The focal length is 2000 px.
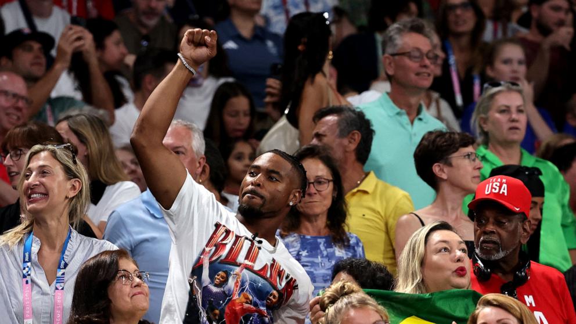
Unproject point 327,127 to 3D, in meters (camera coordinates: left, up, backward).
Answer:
(-0.27, 0.23, -13.31)

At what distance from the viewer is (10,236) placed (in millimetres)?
9945

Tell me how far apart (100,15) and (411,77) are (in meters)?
5.41

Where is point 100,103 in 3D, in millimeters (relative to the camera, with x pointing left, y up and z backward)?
(1524, 480, -16250)

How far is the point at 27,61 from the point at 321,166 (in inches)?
194

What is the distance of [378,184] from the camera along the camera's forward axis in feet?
42.5

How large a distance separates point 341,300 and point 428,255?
1612mm

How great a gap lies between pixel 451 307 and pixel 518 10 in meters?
11.9

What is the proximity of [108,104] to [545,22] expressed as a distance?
5.27 m

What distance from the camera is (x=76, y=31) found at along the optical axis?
52.5 feet

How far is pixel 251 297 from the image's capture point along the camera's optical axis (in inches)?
363

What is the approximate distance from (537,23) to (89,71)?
528 cm

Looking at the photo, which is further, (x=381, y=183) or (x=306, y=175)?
(x=381, y=183)

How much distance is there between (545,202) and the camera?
13.6 meters

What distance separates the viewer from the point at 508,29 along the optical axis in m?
20.7

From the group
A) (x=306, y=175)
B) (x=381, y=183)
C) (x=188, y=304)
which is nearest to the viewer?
(x=188, y=304)

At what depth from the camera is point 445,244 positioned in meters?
10.2

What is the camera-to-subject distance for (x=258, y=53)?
18.2 m

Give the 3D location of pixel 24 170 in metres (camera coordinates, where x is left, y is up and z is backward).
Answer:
(1.34, -0.04, -10.16)

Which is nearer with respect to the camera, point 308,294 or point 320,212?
point 308,294

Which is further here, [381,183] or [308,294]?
[381,183]

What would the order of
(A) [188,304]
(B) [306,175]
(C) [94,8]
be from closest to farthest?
(A) [188,304] → (B) [306,175] → (C) [94,8]

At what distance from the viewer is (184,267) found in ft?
29.9
